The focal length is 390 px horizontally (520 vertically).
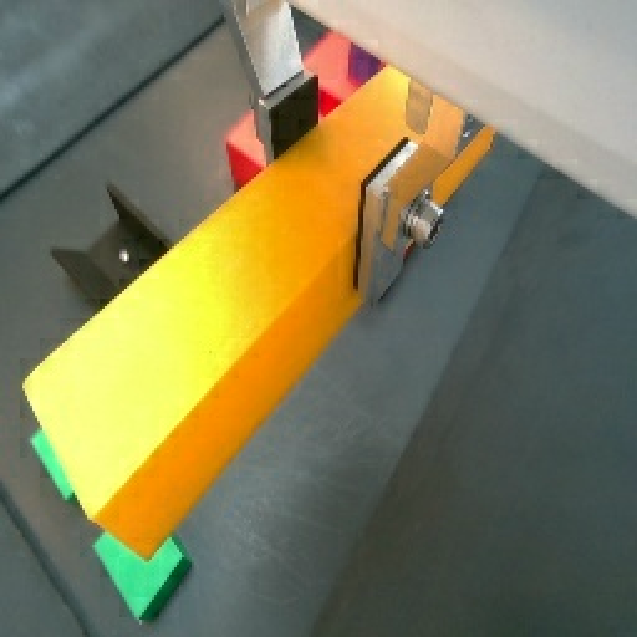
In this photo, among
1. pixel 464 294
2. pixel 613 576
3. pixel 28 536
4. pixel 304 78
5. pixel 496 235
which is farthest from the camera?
pixel 496 235

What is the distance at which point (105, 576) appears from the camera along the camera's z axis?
0.33m

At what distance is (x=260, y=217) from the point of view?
5.51 inches

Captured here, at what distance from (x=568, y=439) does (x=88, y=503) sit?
0.950 feet

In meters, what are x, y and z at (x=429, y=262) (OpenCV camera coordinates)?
(0.139, -0.049, 0.457)

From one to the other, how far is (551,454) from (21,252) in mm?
569

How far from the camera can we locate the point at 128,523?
0.11 m

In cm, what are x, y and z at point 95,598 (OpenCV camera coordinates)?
(-18.0, 17.6, 32.2)

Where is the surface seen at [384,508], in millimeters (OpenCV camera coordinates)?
(63, 124, 334)

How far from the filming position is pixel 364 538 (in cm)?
32.8

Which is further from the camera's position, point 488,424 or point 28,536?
point 28,536

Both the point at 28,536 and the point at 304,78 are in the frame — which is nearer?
the point at 304,78

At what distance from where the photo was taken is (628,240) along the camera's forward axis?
340mm

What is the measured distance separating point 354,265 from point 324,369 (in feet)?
0.87

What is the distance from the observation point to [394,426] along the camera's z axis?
37.9cm

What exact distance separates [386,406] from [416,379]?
40 mm

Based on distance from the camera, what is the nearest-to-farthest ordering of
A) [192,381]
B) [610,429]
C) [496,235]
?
[192,381]
[610,429]
[496,235]

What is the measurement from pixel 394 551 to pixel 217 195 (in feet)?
1.23

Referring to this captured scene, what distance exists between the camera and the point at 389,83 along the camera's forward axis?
0.18 metres

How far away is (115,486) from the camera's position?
0.10m

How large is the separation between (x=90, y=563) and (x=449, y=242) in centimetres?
44.5

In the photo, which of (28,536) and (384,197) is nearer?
(384,197)

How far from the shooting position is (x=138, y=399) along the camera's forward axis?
0.11 m
